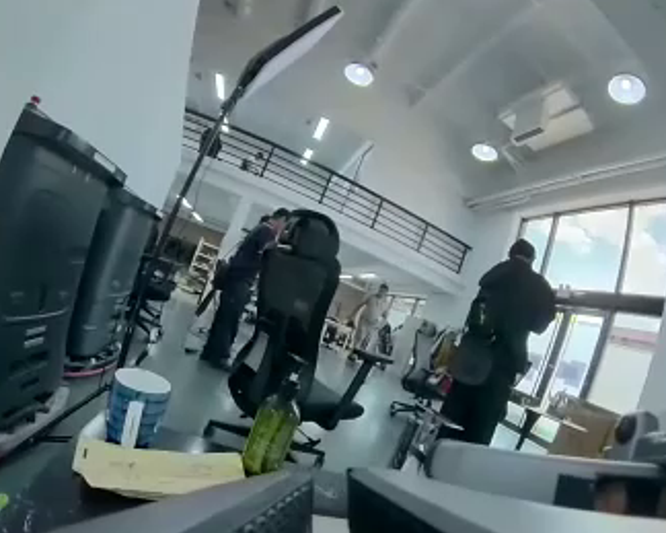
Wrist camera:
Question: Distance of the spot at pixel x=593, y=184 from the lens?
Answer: 425.6 centimetres

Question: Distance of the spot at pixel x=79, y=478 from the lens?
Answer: 22.2 centimetres

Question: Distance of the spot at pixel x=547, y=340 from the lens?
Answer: 453.6 centimetres

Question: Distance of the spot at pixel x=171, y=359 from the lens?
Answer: 225.7 centimetres

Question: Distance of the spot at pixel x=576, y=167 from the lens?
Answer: 428.5 centimetres

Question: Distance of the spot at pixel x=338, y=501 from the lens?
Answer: 39.1 centimetres

